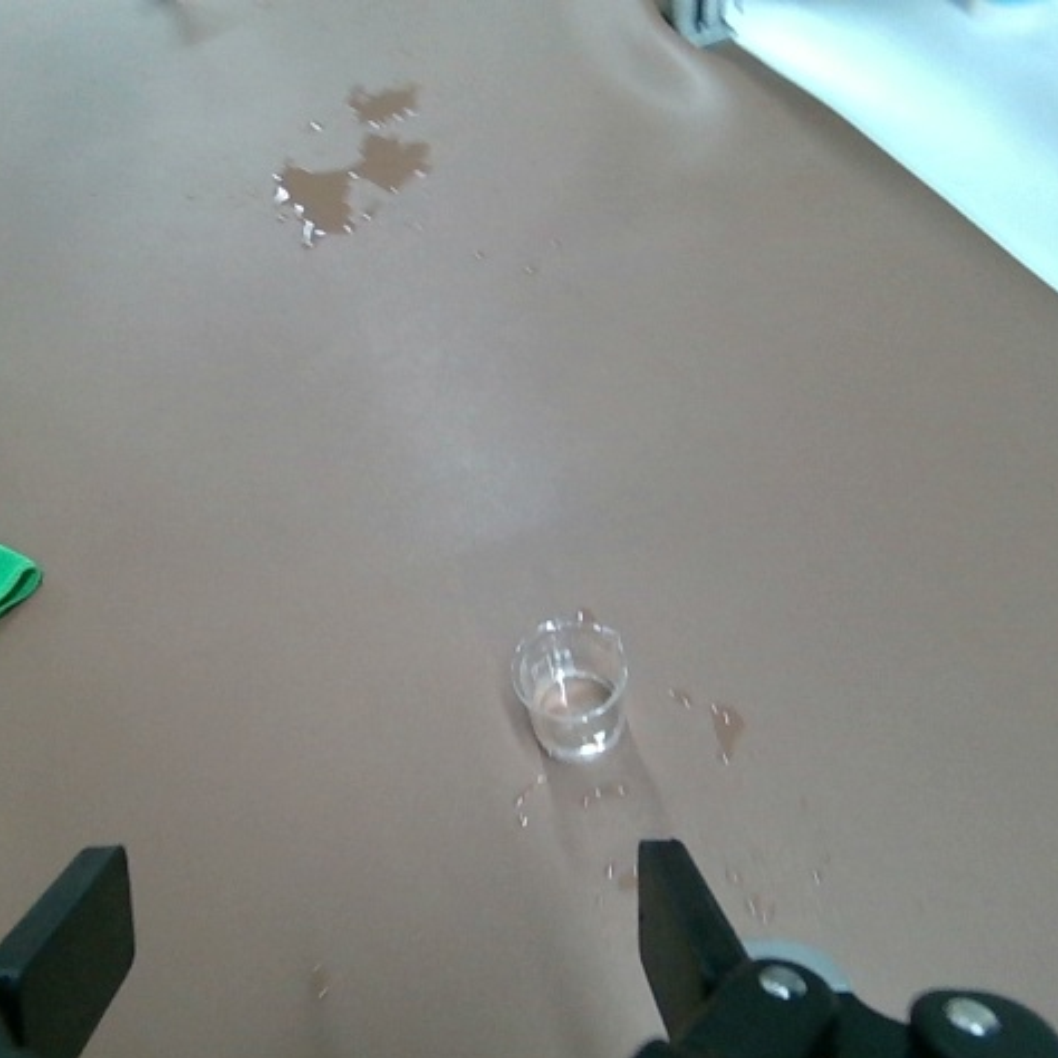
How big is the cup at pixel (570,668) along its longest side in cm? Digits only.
7.5

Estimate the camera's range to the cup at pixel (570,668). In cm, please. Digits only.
43.7

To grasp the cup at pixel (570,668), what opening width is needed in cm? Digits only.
5.3

